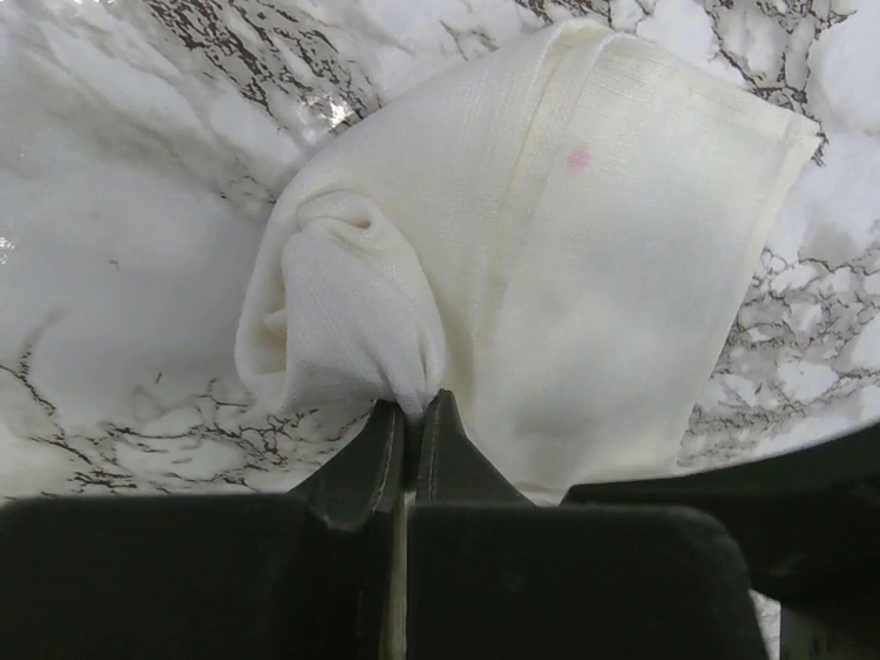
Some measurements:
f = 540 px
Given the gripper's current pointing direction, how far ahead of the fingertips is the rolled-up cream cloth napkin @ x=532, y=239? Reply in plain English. Ignoring sideways offset, the rolled-up cream cloth napkin @ x=532, y=239 is ahead of the fingertips along the approach axis by 5.4 centimeters.
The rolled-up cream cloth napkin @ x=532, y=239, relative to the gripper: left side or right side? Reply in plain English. With the gripper as reference, the rolled-up cream cloth napkin @ x=532, y=239 sits to the right.
